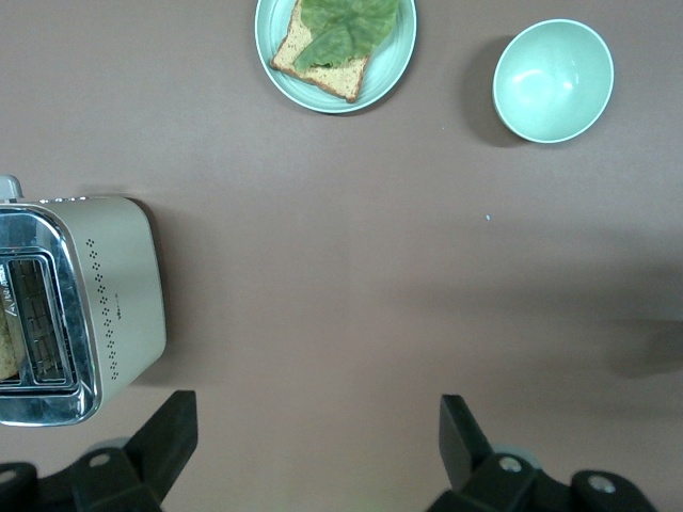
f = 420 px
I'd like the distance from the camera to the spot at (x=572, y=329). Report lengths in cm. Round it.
59 cm
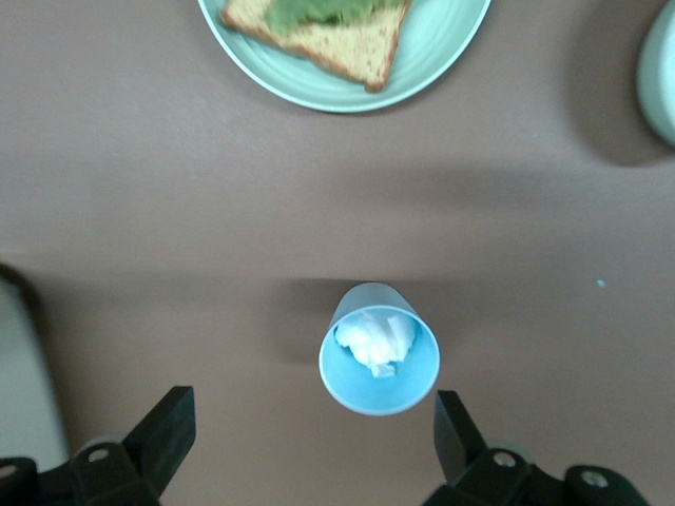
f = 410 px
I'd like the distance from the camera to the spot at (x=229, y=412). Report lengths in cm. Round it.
37 cm
